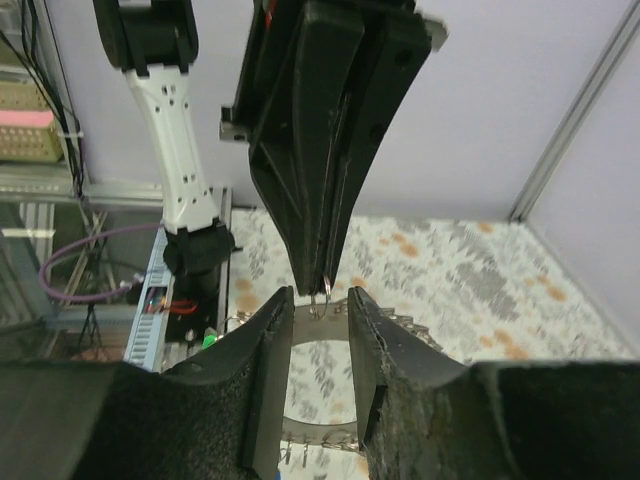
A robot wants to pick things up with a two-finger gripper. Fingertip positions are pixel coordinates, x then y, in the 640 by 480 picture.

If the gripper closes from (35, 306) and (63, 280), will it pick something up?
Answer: Yes

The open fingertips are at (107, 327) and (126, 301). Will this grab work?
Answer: No

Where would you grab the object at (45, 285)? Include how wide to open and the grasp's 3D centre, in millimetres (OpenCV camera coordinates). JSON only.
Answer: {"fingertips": [[55, 307], [70, 293]], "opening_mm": 29, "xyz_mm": [-383, 82, 569]}

